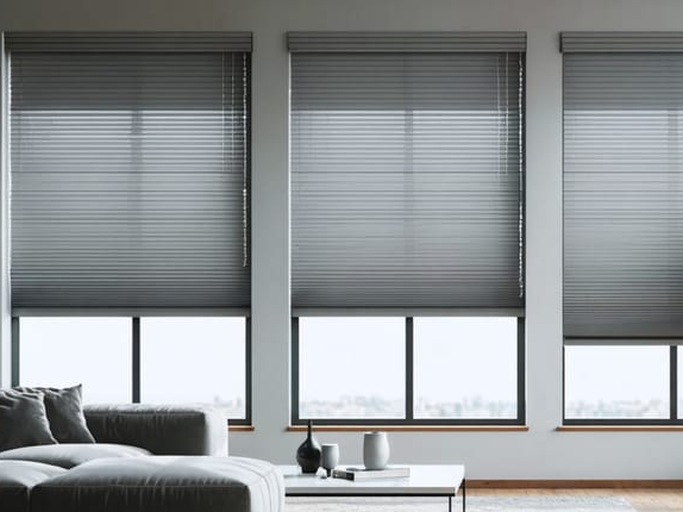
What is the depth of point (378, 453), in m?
5.79
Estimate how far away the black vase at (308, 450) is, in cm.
581.2
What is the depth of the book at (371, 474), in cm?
561.3
